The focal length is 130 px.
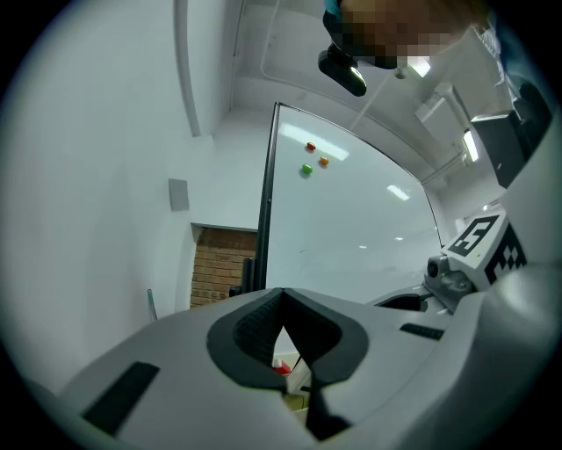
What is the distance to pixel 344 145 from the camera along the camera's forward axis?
42.5 cm

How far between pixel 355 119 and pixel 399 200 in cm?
182.6

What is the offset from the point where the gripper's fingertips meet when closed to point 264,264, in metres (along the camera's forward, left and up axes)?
(0.102, 0.036, -0.011)

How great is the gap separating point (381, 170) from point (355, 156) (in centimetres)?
16.2

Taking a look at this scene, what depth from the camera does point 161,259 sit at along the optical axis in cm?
64.9

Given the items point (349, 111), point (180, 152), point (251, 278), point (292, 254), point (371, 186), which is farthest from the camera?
point (349, 111)

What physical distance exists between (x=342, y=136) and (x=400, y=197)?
0.36 m

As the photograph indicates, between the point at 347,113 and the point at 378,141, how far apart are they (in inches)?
31.62

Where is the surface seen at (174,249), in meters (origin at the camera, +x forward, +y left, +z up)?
(0.701, 0.683, -0.153)

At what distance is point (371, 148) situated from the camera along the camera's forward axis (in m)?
0.52

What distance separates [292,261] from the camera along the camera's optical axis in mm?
230

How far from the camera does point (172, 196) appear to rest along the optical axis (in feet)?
2.41

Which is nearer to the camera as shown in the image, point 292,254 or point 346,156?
point 292,254

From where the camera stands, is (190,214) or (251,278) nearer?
(251,278)

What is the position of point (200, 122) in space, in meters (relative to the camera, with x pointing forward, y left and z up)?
(0.816, 0.658, 0.833)

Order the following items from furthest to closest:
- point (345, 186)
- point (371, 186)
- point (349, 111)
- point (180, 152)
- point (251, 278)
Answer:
point (349, 111)
point (180, 152)
point (371, 186)
point (345, 186)
point (251, 278)

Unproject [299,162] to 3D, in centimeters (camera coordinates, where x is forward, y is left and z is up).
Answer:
(31.5, -4.6, 16.0)

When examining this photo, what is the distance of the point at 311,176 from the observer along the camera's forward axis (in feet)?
1.02

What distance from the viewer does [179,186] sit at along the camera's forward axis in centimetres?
72.3

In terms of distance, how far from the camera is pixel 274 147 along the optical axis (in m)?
0.31

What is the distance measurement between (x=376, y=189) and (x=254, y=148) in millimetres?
1187

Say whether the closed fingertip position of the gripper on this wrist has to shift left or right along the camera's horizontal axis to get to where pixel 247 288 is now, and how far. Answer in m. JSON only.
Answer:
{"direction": "left", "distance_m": 0.059}

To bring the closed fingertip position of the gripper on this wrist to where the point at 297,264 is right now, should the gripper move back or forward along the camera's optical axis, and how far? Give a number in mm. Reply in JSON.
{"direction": "forward", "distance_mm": 121}

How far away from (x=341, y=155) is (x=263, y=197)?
12.78 inches

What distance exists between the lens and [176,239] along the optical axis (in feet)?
2.37

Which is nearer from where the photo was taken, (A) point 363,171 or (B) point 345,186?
(B) point 345,186

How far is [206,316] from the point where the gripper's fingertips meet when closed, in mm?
72
